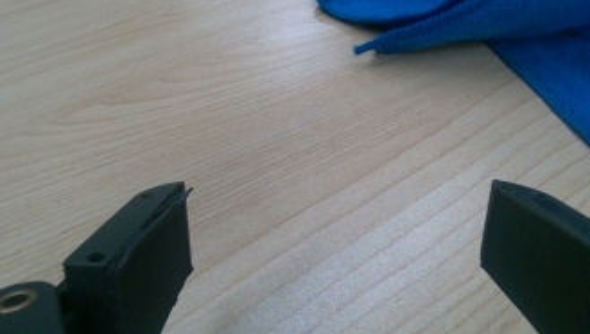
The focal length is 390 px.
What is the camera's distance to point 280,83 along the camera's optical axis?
19.8cm

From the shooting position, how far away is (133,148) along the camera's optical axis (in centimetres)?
17.3

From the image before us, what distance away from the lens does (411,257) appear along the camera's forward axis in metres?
0.144

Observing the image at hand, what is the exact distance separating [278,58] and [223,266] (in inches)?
4.62

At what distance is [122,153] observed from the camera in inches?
6.72

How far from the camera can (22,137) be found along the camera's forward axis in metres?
0.175

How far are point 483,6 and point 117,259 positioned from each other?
195mm

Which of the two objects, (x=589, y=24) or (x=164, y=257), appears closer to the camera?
(x=164, y=257)

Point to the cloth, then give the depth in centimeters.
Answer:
(578, 65), 20.5 centimeters

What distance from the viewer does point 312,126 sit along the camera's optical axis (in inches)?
7.15

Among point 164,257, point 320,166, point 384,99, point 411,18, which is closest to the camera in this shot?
point 164,257

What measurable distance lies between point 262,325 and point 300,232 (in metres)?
0.037

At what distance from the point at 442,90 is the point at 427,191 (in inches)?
2.47

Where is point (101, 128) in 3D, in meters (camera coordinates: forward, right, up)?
(0.179, -0.089, 0.018)

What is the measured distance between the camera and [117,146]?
6.80 inches

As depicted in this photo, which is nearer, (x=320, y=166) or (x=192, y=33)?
(x=320, y=166)

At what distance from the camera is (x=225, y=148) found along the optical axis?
0.173 meters

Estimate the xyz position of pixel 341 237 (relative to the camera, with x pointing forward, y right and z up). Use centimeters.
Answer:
(14.9, 1.8, -2.7)
